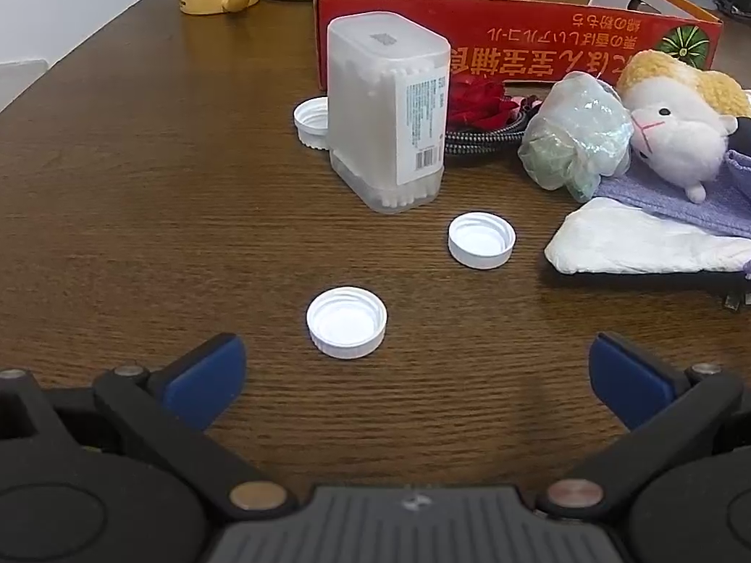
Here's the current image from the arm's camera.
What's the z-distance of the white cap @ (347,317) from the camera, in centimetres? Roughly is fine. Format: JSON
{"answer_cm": 20}
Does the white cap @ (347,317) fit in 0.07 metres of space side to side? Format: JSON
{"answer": true}
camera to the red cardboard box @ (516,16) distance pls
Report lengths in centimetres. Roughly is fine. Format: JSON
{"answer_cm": 36}
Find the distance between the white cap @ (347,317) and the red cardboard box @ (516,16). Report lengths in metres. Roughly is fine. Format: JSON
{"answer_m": 0.25}
